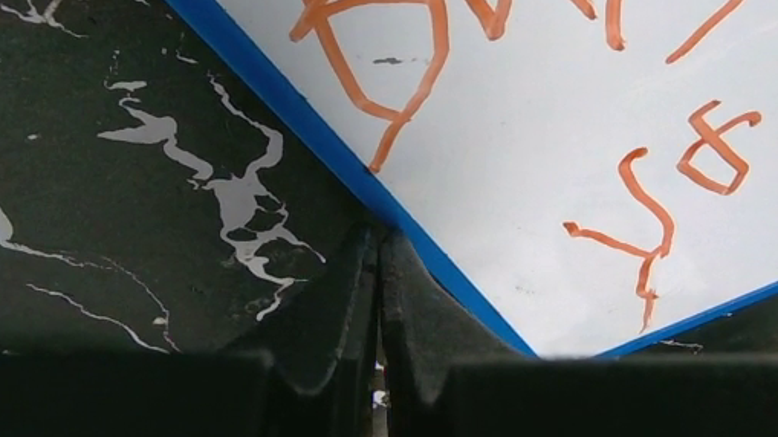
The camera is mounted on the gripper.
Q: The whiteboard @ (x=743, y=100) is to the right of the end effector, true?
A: Yep
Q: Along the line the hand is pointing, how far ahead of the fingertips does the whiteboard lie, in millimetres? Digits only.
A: 17
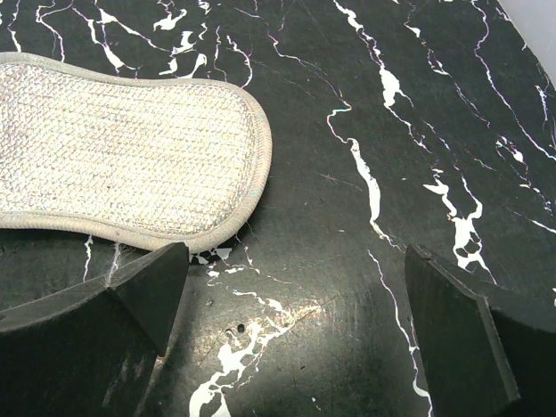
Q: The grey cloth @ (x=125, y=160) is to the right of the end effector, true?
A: Nope
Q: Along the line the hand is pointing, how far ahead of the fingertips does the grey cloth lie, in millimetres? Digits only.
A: 46
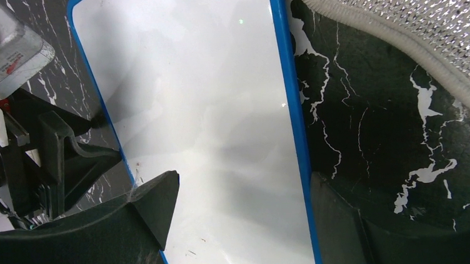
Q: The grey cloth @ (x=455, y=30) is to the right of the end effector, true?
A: Yep
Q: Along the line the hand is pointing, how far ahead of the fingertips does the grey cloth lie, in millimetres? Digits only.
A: 16
